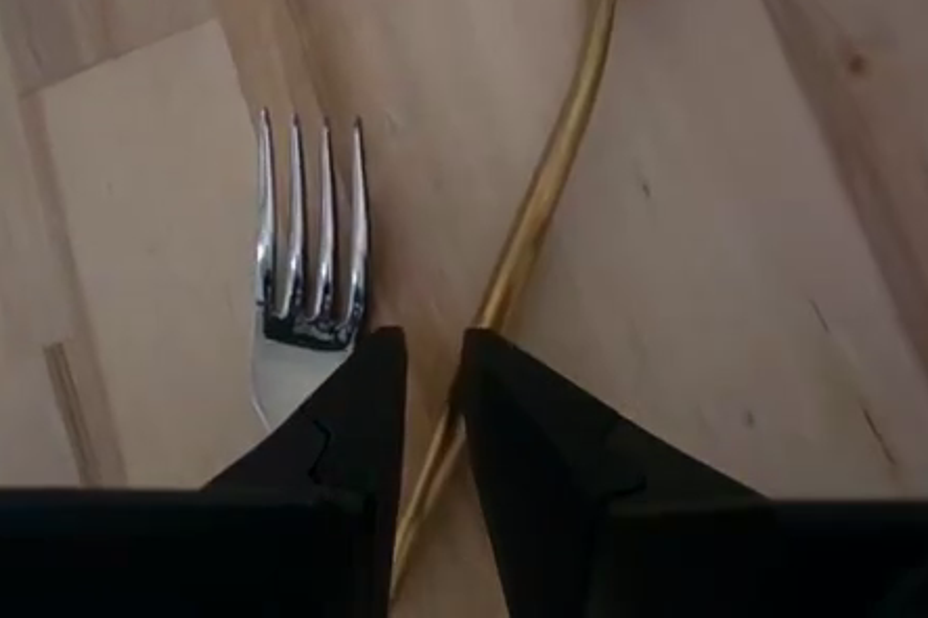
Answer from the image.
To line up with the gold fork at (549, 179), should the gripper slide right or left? Right
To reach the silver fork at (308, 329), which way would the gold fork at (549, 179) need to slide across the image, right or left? Left
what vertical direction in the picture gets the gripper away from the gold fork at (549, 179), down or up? Down
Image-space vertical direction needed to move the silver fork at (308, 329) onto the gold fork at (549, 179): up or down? Up
